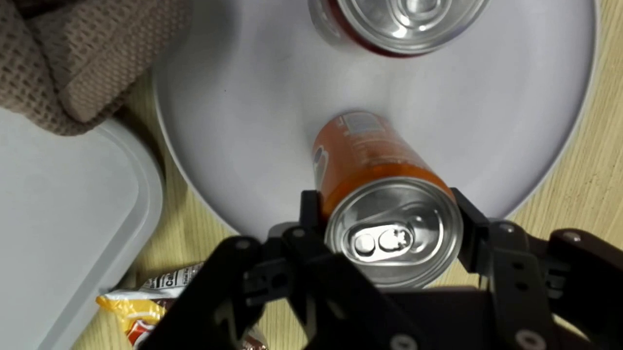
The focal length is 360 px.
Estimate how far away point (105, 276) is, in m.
0.24
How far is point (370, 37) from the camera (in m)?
0.12
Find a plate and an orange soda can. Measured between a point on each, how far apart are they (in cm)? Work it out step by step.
Plate: at (244, 160), depth ≈ 23.4 cm
Orange soda can: at (374, 150), depth ≈ 15.6 cm
Offset across the image ≈ 7.3 cm
Depth offset = 23.4 − 15.6 = 7.8 cm
Straight-line distance = √(offset across the image² + depth offset²) = √(7.3² + 7.8²) = 10.7 cm
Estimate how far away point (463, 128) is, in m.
0.24
